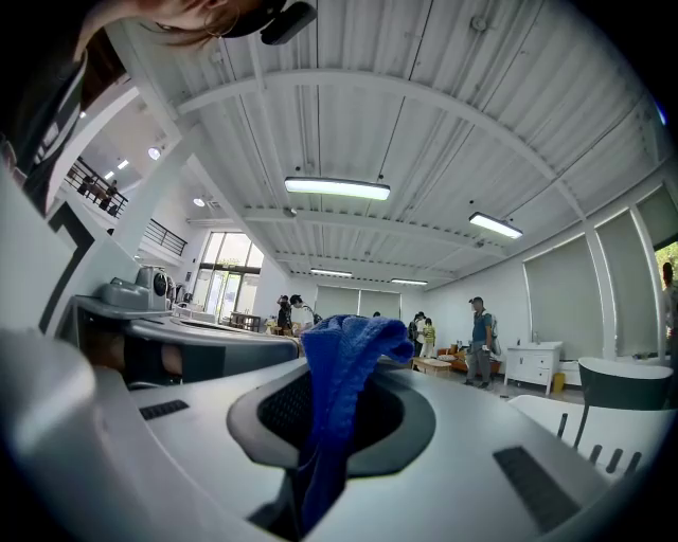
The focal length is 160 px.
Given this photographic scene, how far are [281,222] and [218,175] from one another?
1457 millimetres

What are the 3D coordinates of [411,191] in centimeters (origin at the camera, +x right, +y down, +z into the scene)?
(103.6, -121.0, 190.2)

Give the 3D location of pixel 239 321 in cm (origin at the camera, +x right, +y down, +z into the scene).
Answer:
(-317.6, 137.9, 482.0)

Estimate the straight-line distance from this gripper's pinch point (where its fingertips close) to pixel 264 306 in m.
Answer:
5.660

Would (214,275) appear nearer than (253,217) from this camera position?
No

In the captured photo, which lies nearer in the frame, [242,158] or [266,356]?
[266,356]

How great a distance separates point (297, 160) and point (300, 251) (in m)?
2.680

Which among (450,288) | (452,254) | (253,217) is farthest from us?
(450,288)

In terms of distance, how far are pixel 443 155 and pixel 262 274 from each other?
561.4 centimetres

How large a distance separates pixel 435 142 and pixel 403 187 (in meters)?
0.728

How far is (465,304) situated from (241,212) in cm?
575.1

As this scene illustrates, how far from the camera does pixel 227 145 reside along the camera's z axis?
139.1 cm

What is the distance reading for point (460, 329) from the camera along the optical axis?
12.351 ft

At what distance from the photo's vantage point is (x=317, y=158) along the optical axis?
1617 mm

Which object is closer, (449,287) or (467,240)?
(467,240)

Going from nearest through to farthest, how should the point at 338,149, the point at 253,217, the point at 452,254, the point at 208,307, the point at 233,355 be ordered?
the point at 233,355 → the point at 338,149 → the point at 253,217 → the point at 452,254 → the point at 208,307

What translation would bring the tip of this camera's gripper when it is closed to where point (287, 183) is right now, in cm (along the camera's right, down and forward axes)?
(-52.5, -112.8, 149.0)

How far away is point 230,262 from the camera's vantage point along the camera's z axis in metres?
5.311

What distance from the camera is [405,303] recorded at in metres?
5.297

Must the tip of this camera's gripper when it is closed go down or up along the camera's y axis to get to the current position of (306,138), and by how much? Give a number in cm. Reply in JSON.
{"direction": "up", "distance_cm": 156.4}

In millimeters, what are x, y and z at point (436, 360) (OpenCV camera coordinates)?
(2269, 1799, 3017)

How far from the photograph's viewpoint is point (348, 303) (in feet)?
18.114

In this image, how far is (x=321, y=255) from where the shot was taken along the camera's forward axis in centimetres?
435.7

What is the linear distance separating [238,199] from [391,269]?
410.1cm

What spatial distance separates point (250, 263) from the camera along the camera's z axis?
5.392 meters

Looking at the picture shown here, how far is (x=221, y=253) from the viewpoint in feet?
17.521

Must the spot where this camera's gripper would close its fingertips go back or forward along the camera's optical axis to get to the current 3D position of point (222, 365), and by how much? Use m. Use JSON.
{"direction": "back", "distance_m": 0.033}
